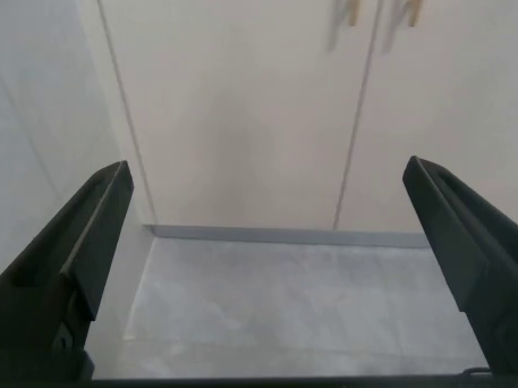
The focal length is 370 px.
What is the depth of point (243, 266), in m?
0.88
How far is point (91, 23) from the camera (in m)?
0.56
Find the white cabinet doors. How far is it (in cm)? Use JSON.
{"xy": [244, 93], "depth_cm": 62.1}
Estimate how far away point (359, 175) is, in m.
0.72
